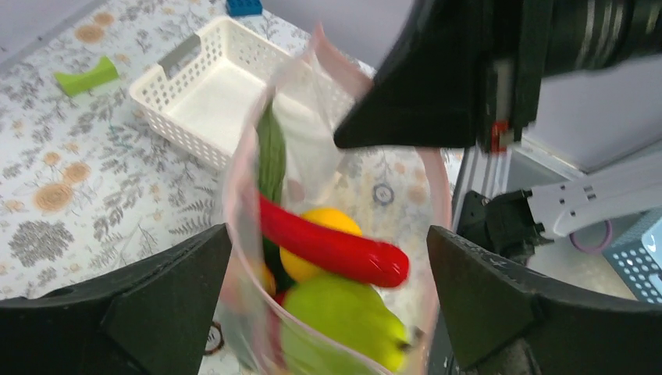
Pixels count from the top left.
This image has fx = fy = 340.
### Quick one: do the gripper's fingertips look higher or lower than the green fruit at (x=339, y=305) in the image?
higher

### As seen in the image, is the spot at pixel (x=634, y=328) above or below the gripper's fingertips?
below

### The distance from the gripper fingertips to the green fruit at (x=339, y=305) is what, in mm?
67

